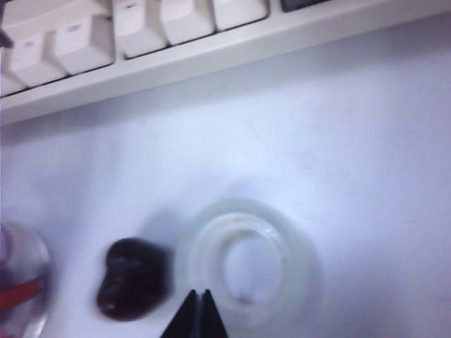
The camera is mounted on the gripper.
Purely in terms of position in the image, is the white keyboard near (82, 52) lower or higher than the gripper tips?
Higher.
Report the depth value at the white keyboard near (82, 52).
Approximately 12.5 cm.
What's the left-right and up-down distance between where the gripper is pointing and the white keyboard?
Left by 5.0 cm and up by 5.5 cm.
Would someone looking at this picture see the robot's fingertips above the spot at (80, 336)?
Yes.
